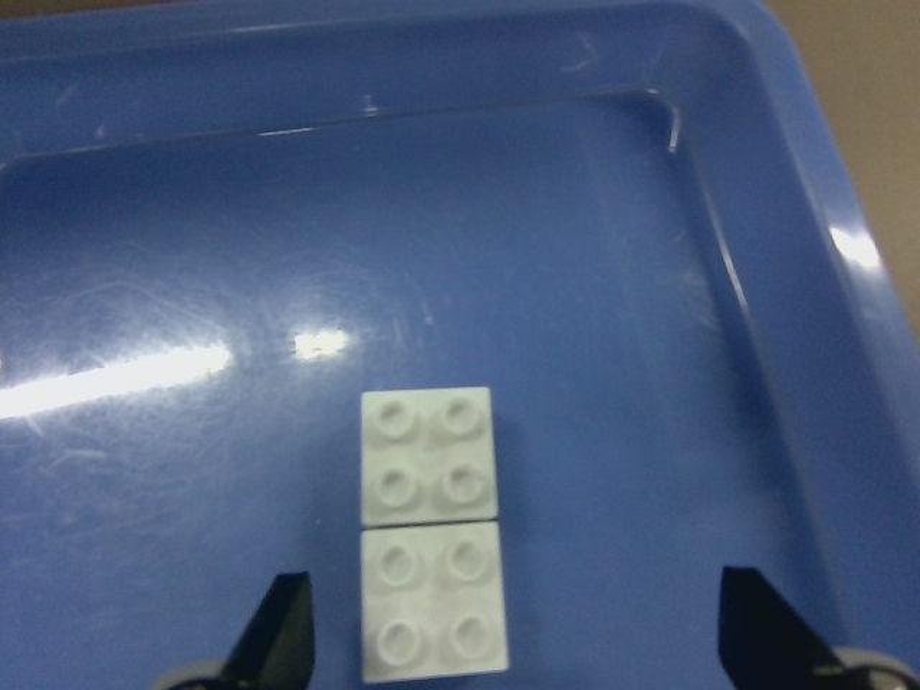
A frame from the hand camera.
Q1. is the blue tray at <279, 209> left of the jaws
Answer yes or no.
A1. Yes.

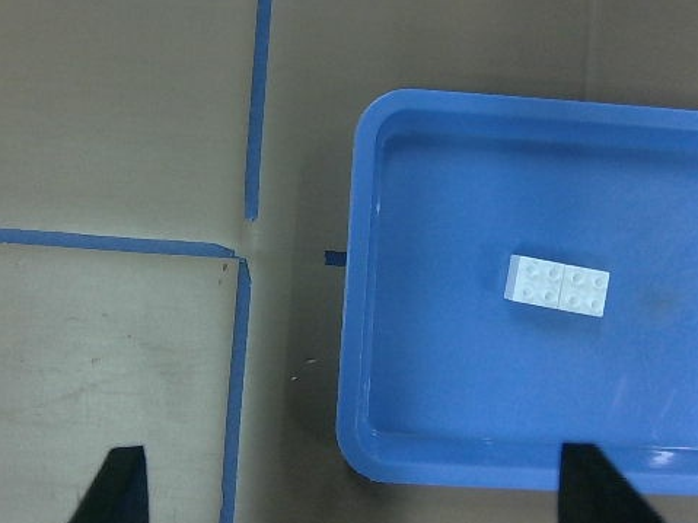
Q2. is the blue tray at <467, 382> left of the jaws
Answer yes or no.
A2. No.

